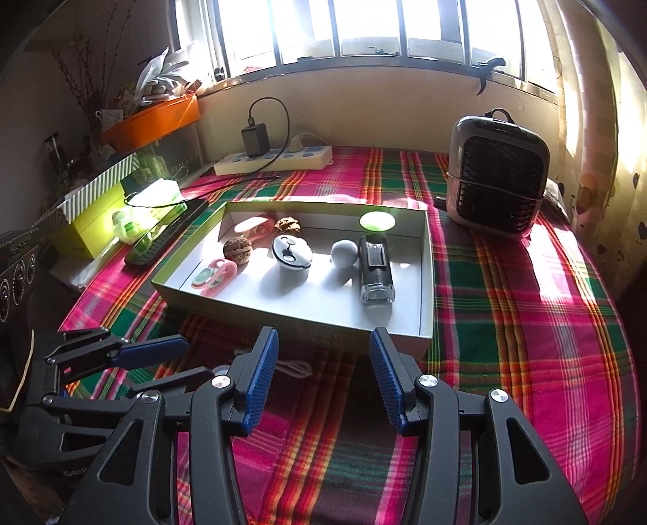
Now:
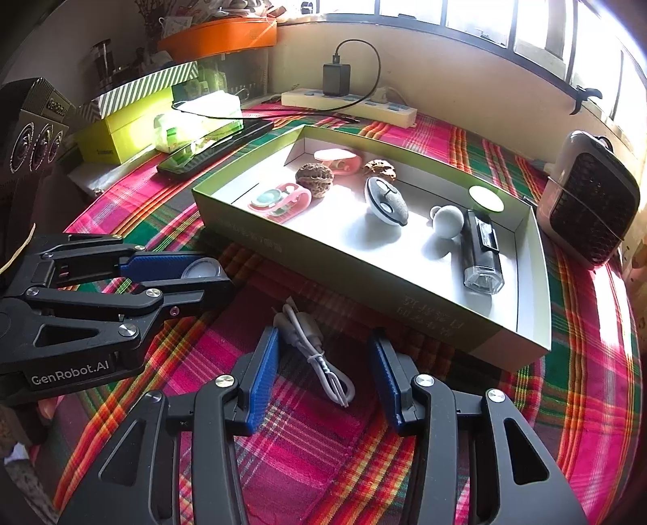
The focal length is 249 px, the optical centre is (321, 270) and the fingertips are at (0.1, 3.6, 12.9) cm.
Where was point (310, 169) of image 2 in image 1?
[230, 244]
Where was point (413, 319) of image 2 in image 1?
[312, 341]
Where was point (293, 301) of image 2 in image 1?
[239, 347]
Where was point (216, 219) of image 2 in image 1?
[174, 300]
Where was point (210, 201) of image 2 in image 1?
[165, 289]
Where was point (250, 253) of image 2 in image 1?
[201, 318]
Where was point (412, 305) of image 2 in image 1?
[305, 332]
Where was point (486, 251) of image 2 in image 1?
[373, 270]
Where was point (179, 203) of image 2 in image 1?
[147, 289]
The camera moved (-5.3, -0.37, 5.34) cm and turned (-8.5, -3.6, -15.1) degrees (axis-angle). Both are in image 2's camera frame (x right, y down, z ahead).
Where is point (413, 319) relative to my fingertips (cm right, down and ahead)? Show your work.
In image 1: (312, 341)
Lens distortion: small
With the camera's turn undone = (312, 341) rotated by (8.5, 3.6, 15.1) degrees = (315, 300)
Shift in x = 315 - 413 = -98 px
Pixels from centre = 315 - 321 = -6 px
Depth = (focal length · move right - pixels from centre · move ahead) / shift = (249 · (-5.3) - (-6) · 5.34) / (-98) = (-1319.7 - (-32.04)) / (-98) = -1287.66 / (-98) = 13.1 cm
Right of the camera ≈ 5.2 cm
Down from the camera ≈ 2.8 cm
From the fingertips = (right, down, depth) - fingertips = (5.2, 2.8, 13.1) - (0.1, 3.6, 12.9) = (5.1, -0.8, 0.2) cm
Would closing now pinch that exact spot? no
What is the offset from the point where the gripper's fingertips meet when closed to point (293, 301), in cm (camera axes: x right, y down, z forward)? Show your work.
In image 1: (239, 347)
Lens distortion: too large to triangulate
Estimated depth ≈ 13.9 cm
Right of the camera = (x - centre x) · depth / focal length = (293 - 321) · 13.9 / 249 = -1.6 cm
Down from the camera = (y - centre y) · depth / focal length = (301 - 270) · 13.9 / 249 = 1.7 cm
From the fingertips = (right, down, depth) - fingertips = (-1.6, 1.7, 13.9) - (0.1, 3.6, 12.9) = (-1.7, -1.9, 1.0) cm
Would closing now pinch that exact spot? maybe
